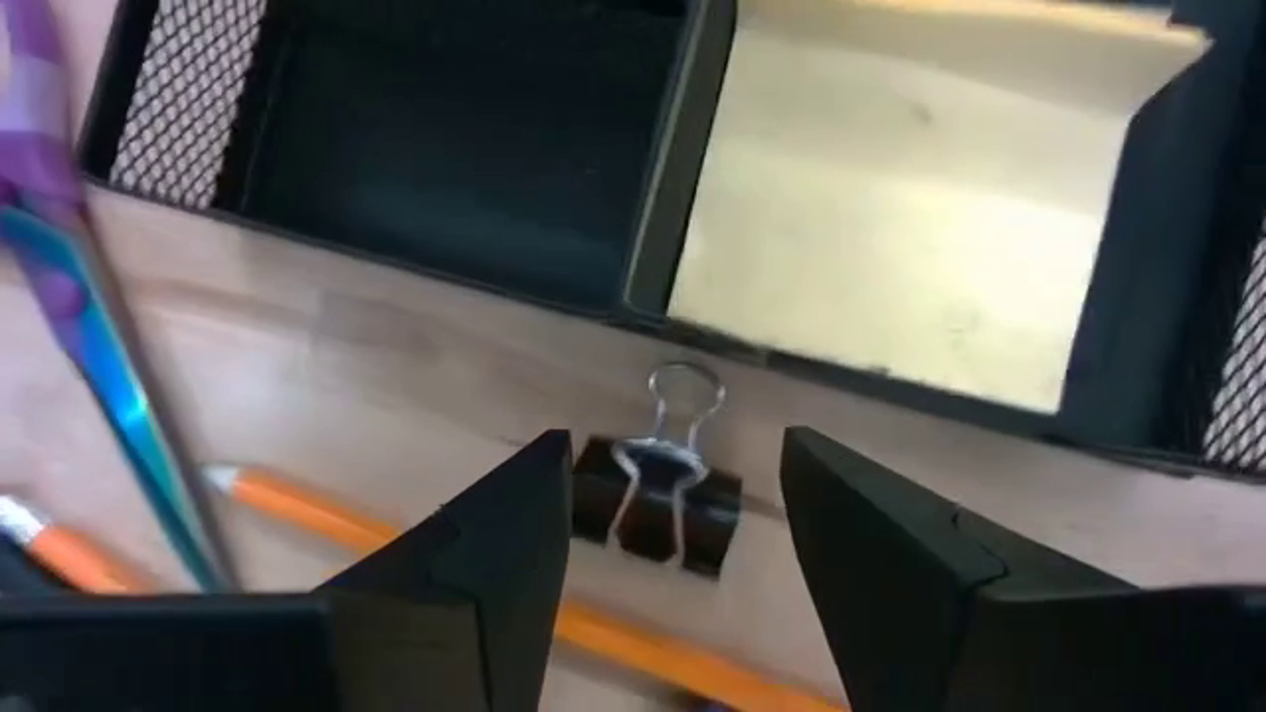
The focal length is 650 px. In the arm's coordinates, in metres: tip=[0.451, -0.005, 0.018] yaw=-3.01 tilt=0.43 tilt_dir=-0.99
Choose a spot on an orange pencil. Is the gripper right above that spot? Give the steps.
Orange pencil: pixel (600, 633)
Going straight down, the gripper lands at: (705, 447)
Error right in the image ≈ -0.021 m
Error up in the image ≈ -0.040 m
Image right, in the arm's axes = (cos(yaw), sin(yaw)) = (cos(-3.01), sin(-3.01)) = (-0.991, -0.131)
Image up, in the arm's axes = (-sin(yaw), cos(yaw)) = (0.131, -0.991)
Move = error right * image right + error up * image up = -0.021 * (-0.991, -0.131) + (-0.040) * (0.131, -0.991) = (0.016, 0.042) m
Goal = tip + move = (0.451, -0.005) + (0.016, 0.042) = (0.467, 0.037) m
Length of the move = sqrt(0.016^2 + 0.042^2) = 0.045 m
Lined up (within 0.02 m)? 0.045 >= 0.02, so no
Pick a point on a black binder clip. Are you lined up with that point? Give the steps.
Black binder clip: pixel (657, 503)
Going straight down, the gripper lands at: (705, 447)
Error right in the image ≈ -0.010 m
Error up in the image ≈ -0.012 m
Image right, in the arm's axes = (cos(yaw), sin(yaw)) = (cos(-3.01), sin(-3.01)) = (-0.991, -0.131)
Image up, in the arm's axes = (-sin(yaw), cos(yaw)) = (0.131, -0.991)
Move = error right * image right + error up * image up = -0.010 * (-0.991, -0.131) + (-0.012) * (0.131, -0.991) = (0.008, 0.013) m
Goal = tip + move = (0.451, -0.005) + (0.008, 0.013) = (0.459, 0.008) m
Length of the move = sqrt(0.008^2 + 0.013^2) = 0.015 m
Lined up (within 0.02 m)? 0.015 < 0.02, so yes
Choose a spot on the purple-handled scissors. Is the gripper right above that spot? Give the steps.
Purple-handled scissors: pixel (46, 234)
Going straight down, the gripper lands at: (705, 447)
Error right in the image ≈ -0.157 m
Error up in the image ≈ 0.048 m
Image right, in the arm's axes = (cos(yaw), sin(yaw)) = (cos(-3.01), sin(-3.01)) = (-0.991, -0.131)
Image up, in the arm's axes = (-sin(yaw), cos(yaw)) = (0.131, -0.991)
Move = error right * image right + error up * image up = -0.157 * (-0.991, -0.131) + 0.048 * (0.131, -0.991) = (0.162, -0.027) m
Goal = tip + move = (0.451, -0.005) + (0.162, -0.027) = (0.613, -0.032) m
Length of the move = sqrt(0.162^2 + (-0.027)^2) = 0.164 m
Lined up (within 0.02 m)? 0.164 >= 0.02, so no
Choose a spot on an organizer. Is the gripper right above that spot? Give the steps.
Organizer: pixel (459, 139)
Going straight down, the gripper lands at: (705, 447)
Error right in the image ≈ -0.054 m
Error up in the image ≈ 0.067 m
Image right, in the arm's axes = (cos(yaw), sin(yaw)) = (cos(-3.01), sin(-3.01)) = (-0.991, -0.131)
Image up, in the arm's axes = (-sin(yaw), cos(yaw)) = (0.131, -0.991)
Move = error right * image right + error up * image up = -0.054 * (-0.991, -0.131) + 0.067 * (0.131, -0.991) = (0.062, -0.059) m
Goal = tip + move = (0.451, -0.005) + (0.062, -0.059) = (0.513, -0.064) m
Length of the move = sqrt(0.062^2 + (-0.059)^2) = 0.086 m
Lined up (within 0.02 m)? 0.086 >= 0.02, so no
